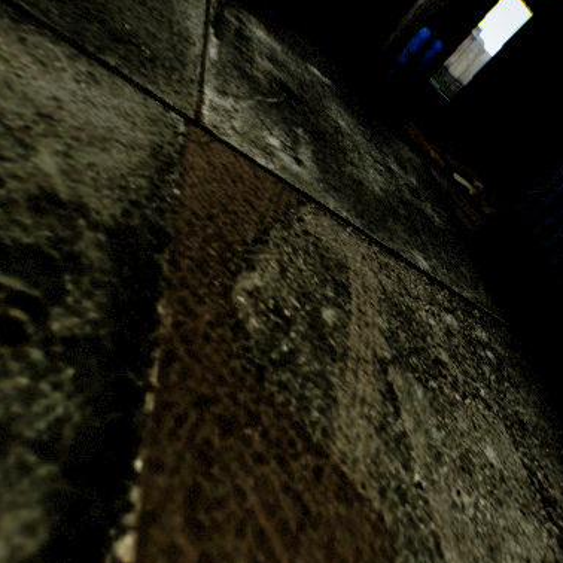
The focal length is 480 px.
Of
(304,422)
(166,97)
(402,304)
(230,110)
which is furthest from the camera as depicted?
(230,110)

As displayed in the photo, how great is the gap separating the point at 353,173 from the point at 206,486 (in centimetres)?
413

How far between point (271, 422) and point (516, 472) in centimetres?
211

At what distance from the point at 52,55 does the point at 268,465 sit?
2.54 meters

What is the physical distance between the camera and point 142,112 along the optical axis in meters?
3.09

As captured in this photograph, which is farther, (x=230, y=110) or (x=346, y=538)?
(x=230, y=110)

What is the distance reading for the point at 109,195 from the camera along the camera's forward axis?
2.35 m

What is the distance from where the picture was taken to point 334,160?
5020 millimetres

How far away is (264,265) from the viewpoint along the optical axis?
111 inches

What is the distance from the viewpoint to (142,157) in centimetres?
275

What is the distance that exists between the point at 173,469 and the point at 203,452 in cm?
14

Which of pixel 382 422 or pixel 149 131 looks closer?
pixel 382 422

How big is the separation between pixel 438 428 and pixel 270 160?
2.40m

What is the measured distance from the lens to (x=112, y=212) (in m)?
2.28

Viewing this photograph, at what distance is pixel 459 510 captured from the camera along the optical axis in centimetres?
243

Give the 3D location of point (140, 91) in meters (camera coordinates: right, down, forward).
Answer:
(-0.90, -1.22, 3.26)

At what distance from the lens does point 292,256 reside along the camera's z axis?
3.10 metres

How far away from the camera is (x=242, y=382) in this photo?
207 centimetres

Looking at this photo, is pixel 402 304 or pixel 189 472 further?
pixel 402 304

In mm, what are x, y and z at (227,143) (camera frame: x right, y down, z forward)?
(-388, -996, 3617)

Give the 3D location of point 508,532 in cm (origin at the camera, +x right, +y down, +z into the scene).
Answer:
(132, 145, 258)

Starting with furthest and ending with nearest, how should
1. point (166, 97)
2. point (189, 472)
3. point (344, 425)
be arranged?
1. point (166, 97)
2. point (344, 425)
3. point (189, 472)

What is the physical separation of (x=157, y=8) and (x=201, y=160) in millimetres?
2179
